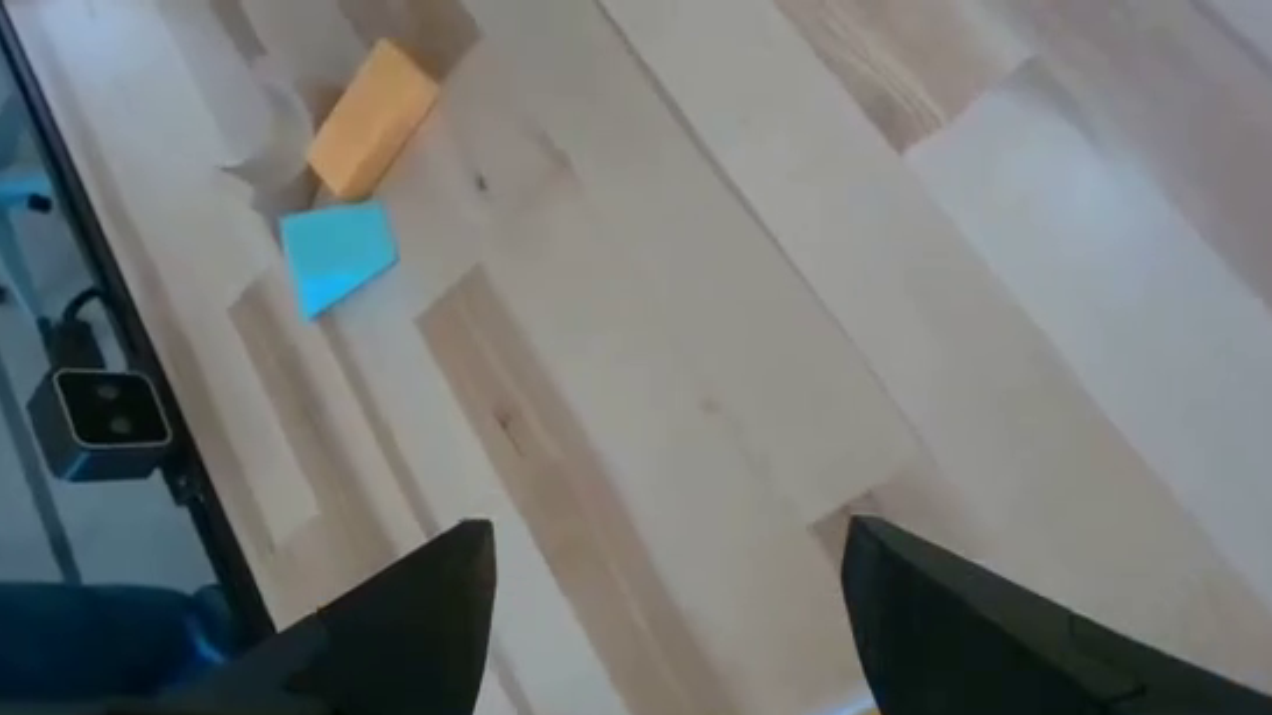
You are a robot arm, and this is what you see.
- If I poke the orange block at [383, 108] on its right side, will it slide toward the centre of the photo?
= no
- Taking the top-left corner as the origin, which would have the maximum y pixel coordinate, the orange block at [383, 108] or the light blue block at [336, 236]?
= the light blue block
